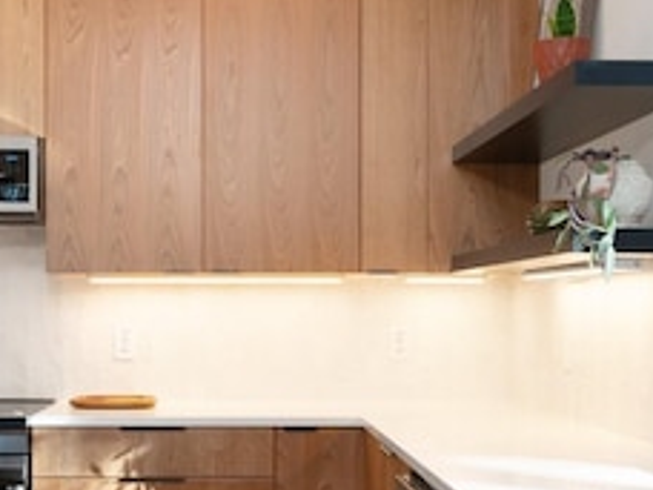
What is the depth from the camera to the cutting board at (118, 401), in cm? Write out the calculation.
Opposite edges: (69, 401), (157, 401)
Physical span across the line of sight ≈ 28.8 cm
Span in pixels = 157 - 69 = 88 px
Focal length ≈ 1180 px
Depth = focal length * physical span / span in pixels = 1180 * 28.8 / 88 = 386.2 cm
